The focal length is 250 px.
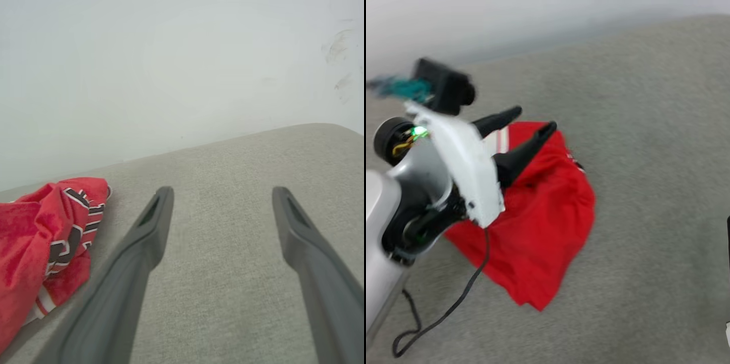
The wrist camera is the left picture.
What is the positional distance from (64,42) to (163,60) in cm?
20.5

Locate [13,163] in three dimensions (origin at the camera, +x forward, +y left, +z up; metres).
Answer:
(0.675, 0.417, 0.045)

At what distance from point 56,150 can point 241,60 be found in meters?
0.500

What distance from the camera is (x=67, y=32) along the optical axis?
536mm

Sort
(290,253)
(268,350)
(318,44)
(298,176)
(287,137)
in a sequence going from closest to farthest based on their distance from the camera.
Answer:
(290,253) < (268,350) < (298,176) < (287,137) < (318,44)

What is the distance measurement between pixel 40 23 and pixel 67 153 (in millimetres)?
284

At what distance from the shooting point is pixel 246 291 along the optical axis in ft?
0.668

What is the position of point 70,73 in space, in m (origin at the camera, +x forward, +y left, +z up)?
(0.573, 0.242, 0.238)

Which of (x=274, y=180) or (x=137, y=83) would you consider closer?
(x=274, y=180)

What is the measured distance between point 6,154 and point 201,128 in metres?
0.484

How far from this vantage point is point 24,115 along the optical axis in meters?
0.617

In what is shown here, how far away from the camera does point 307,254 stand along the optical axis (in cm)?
7.1

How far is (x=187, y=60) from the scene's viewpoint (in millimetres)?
560

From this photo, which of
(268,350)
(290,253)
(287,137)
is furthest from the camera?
(287,137)

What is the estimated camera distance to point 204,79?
0.580 meters

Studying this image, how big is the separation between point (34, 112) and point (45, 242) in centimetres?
50.4

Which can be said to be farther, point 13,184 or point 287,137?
point 13,184

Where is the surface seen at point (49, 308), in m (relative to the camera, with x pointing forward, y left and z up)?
(0.233, 0.115, -0.112)

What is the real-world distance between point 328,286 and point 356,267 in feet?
0.591

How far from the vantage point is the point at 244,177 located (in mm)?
336

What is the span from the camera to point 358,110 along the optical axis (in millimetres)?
616

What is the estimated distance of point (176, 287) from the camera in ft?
0.729

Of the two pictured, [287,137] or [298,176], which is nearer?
[298,176]
